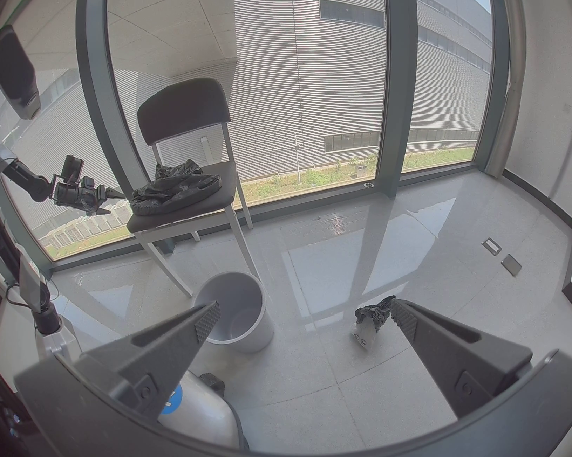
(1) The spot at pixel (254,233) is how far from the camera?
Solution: Around 104.9 cm.
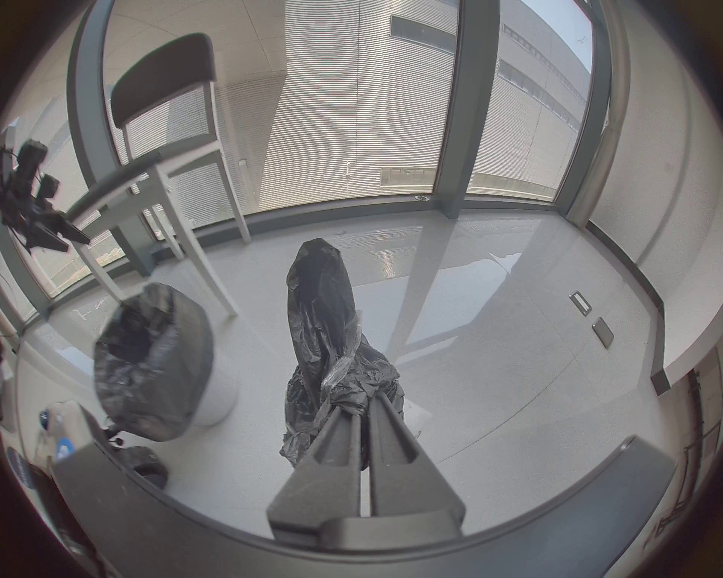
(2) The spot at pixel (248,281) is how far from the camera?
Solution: Around 60.1 cm.
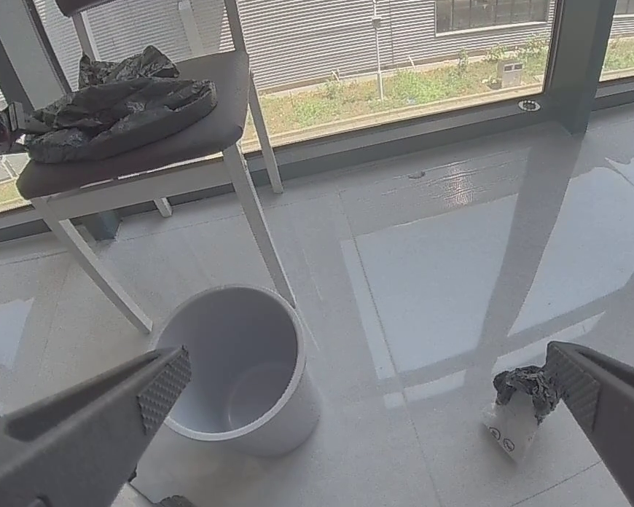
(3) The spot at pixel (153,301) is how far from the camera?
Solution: Around 89.0 cm.
